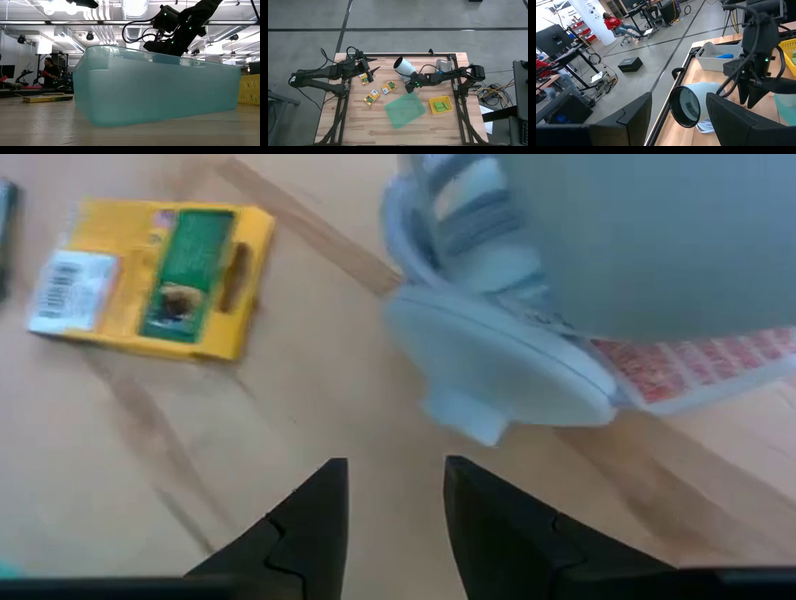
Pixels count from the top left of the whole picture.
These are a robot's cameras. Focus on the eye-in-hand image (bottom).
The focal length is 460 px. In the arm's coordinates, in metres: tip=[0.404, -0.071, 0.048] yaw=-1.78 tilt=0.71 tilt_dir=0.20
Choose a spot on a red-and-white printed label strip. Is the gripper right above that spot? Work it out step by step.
Red-and-white printed label strip: at (702, 363)
Where the gripper would land: (442, 498)
Offset right in the picture: about 0.067 m
Offset up in the picture: about 0.023 m
Picture right, in the arm's axes = (cos(yaw), sin(yaw)) = (cos(-1.78), sin(-1.78)) = (-0.208, -0.978)
Picture up, in the arm's axes = (-sin(yaw), cos(yaw)) = (0.978, -0.208)
Move = offset right * picture right + offset up * picture up = 0.067 * (-0.208, -0.978) + 0.023 * (0.978, -0.208) = (0.009, -0.070) m
Target = tip + move = (0.404, -0.071) + (0.009, -0.070) = (0.413, -0.141) m
Distance to move = sqrt(0.009^2 + (-0.070)^2) = 0.071 m
Lined up (within 0.02 m)? 0.071 >= 0.02, so no
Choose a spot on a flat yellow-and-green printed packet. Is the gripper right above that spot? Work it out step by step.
Flat yellow-and-green printed packet: at (148, 279)
Where the gripper would land: (442, 498)
Offset right in the picture: about -0.124 m
Offset up in the picture: about 0.097 m
Picture right, in the arm's axes = (cos(yaw), sin(yaw)) = (cos(-1.78), sin(-1.78)) = (-0.208, -0.978)
Picture up, in the arm's axes = (-sin(yaw), cos(yaw)) = (0.978, -0.208)
Move = offset right * picture right + offset up * picture up = -0.124 * (-0.208, -0.978) + 0.097 * (0.978, -0.208) = (0.121, 0.101) m
Target = tip + move = (0.404, -0.071) + (0.121, 0.101) = (0.525, 0.030) m
Distance to move = sqrt(0.121^2 + 0.101^2) = 0.158 m
Lined up (within 0.02 m)? 0.158 >= 0.02, so no
